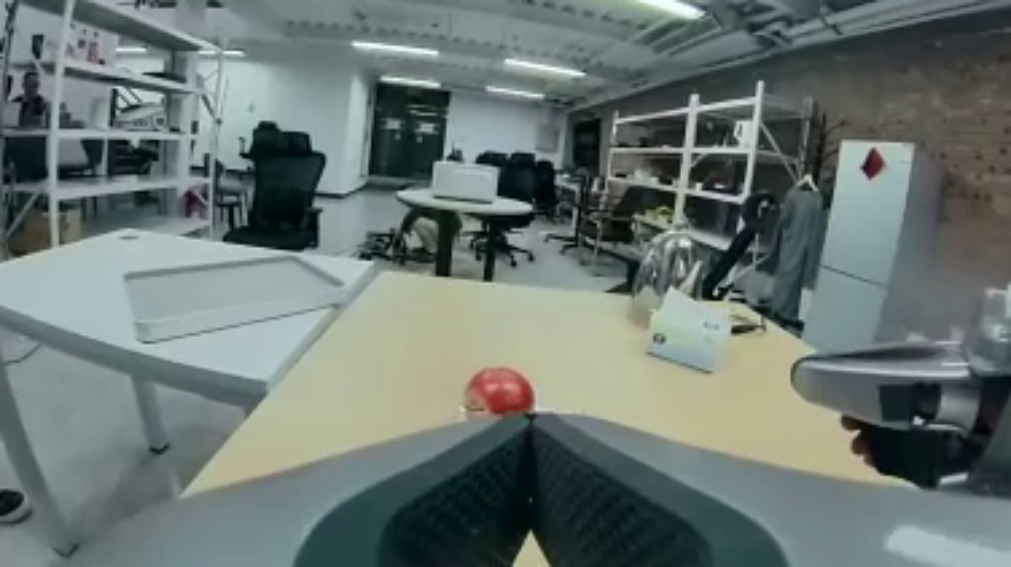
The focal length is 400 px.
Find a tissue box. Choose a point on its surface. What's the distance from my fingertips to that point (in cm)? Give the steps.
Where the fingertips would meet: pixel (550, 411), depth ≈ 11.0 cm
Tissue box: pixel (686, 331), depth ≈ 66.8 cm
Ahead = object depth − fingertip depth = 66.8 − 11.0 = 55.8 cm
Right of the fingertips ≈ 27.8 cm
Down from the fingertips ≈ 13.3 cm
Straight-line distance = √(ahead² + right² + down²) = √(55.8² + 27.8² + 13.3²) = 63.7 cm
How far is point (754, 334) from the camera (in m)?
0.850
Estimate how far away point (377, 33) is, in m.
5.022
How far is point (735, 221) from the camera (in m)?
3.927
